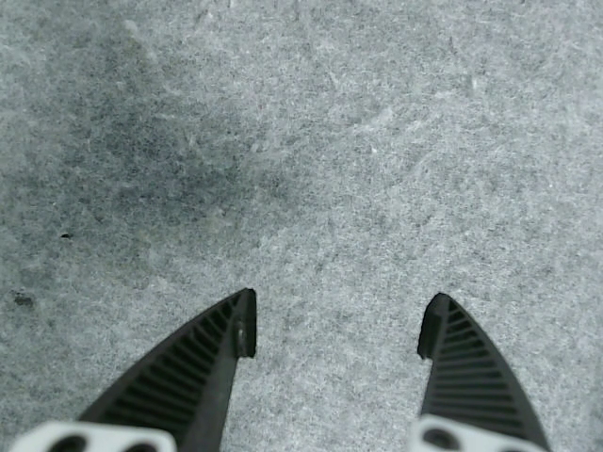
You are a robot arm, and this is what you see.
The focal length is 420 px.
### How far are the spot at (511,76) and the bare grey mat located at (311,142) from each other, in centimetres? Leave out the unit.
10.3

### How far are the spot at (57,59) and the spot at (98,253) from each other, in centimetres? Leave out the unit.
9.2

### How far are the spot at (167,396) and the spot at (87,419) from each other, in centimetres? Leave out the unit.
1.5

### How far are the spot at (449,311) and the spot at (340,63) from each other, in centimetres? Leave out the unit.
13.7

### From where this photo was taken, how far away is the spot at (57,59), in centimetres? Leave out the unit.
19.7

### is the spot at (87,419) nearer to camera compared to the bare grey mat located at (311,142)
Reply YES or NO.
YES

